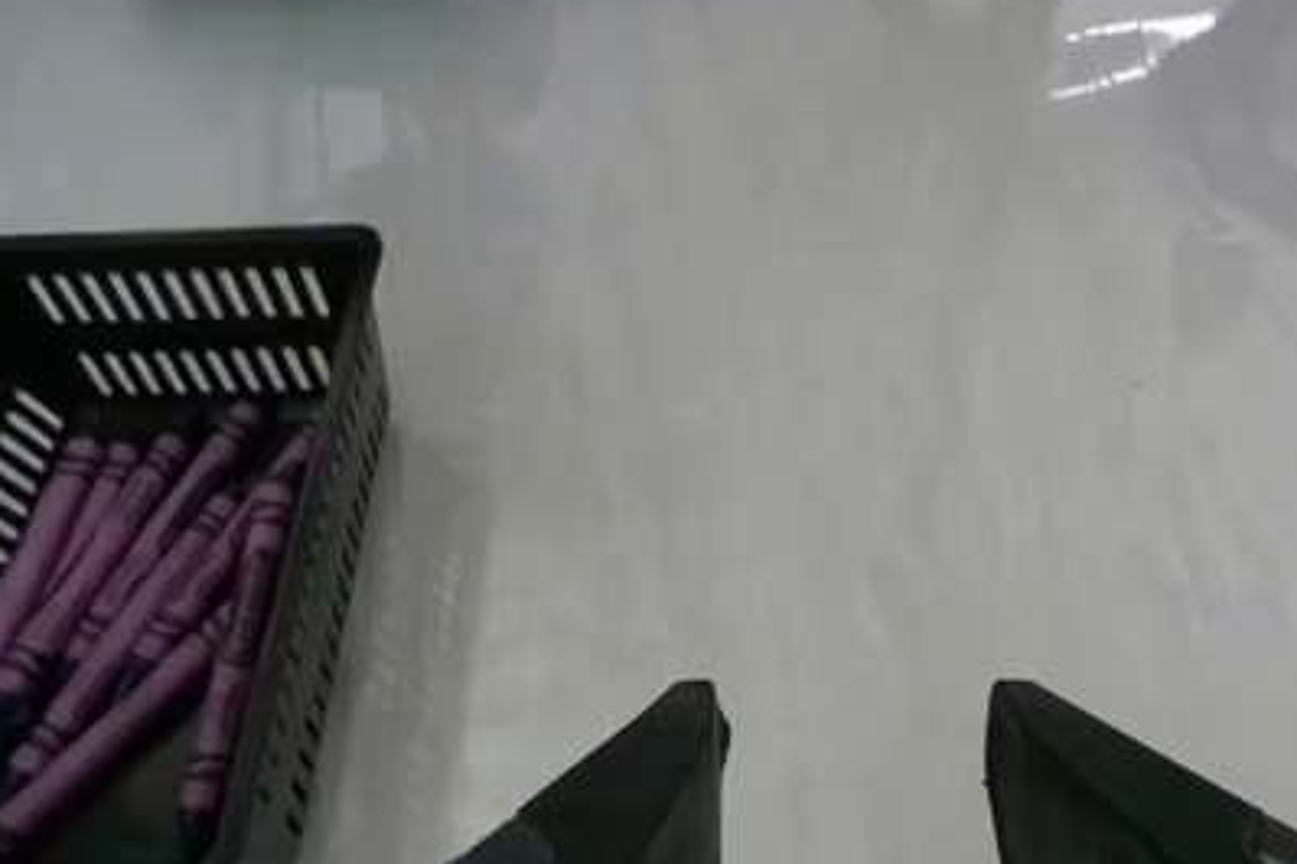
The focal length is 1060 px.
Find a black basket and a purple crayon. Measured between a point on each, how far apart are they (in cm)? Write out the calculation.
Black basket: pixel (53, 334), depth ≈ 27.3 cm
Purple crayon: pixel (89, 686), depth ≈ 24.5 cm
Offset in the image plane ≈ 9.2 cm
Depth offset = 27.3 − 24.5 = 2.8 cm
Distance = √(offset in the image plane² + depth offset²) = √(9.2² + 2.8²) = 9.6 cm
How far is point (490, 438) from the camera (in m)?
0.289
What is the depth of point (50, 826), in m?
0.232
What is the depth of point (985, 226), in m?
0.327
